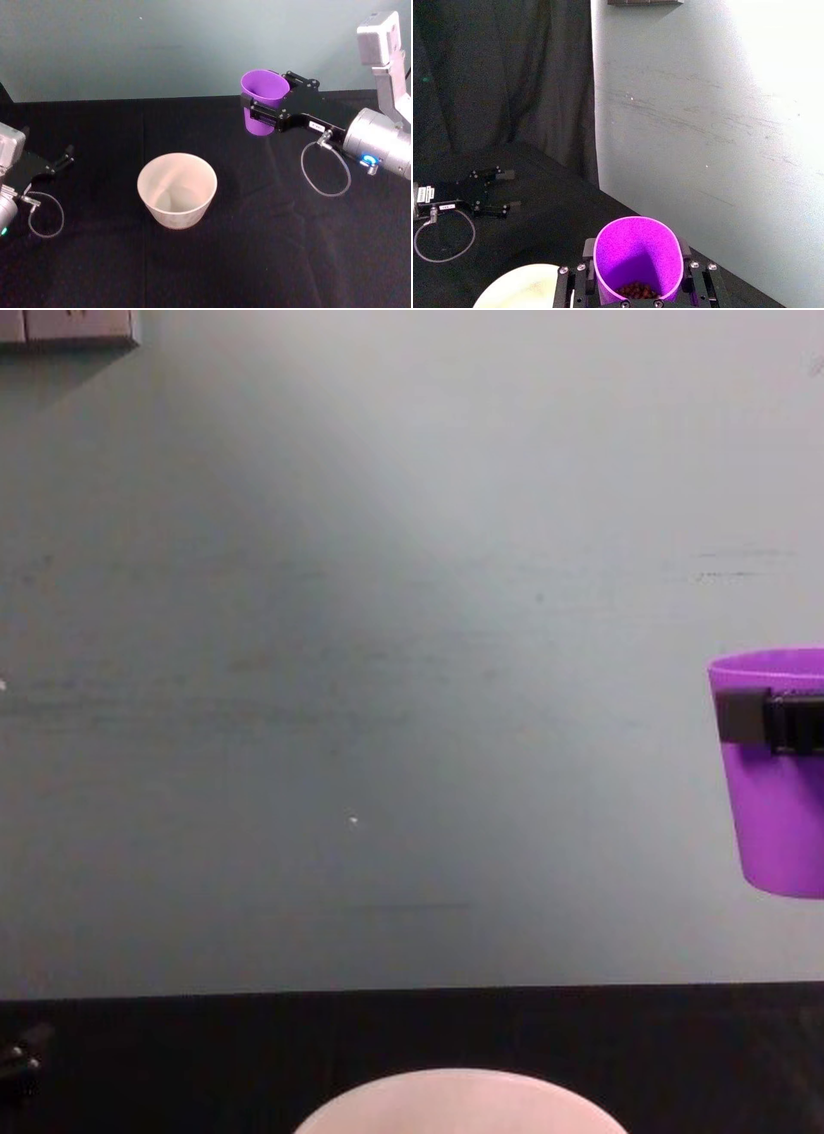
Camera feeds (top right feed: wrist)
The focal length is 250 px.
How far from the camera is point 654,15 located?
2.447ft

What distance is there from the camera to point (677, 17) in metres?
0.697

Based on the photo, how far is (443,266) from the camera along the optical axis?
17.51 inches

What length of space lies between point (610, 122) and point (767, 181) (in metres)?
0.578

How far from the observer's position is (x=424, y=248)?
0.470 metres

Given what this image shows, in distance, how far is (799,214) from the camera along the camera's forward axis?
616 millimetres

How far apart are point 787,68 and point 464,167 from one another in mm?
888

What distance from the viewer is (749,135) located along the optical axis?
648 mm

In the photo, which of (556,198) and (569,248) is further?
(556,198)

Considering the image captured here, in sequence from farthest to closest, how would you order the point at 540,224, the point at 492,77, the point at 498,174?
1. the point at 492,77
2. the point at 540,224
3. the point at 498,174

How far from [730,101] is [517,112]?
2.268 feet

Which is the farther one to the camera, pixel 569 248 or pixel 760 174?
pixel 760 174

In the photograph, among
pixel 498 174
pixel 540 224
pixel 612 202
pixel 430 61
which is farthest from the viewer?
pixel 430 61

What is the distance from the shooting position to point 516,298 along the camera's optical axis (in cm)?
34.4

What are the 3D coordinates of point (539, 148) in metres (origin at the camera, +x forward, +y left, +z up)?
(0.983, 0.304, 0.025)

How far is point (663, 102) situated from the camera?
802mm

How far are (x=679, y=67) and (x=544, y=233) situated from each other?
572 mm

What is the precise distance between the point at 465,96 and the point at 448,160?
0.678ft

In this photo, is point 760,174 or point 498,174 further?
point 760,174

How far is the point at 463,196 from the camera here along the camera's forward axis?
16.42 inches

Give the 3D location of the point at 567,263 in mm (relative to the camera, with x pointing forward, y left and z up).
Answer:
(468, 95, -203)

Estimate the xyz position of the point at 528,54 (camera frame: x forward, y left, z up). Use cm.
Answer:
(82.5, 29.5, 32.7)

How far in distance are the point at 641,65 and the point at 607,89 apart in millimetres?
190
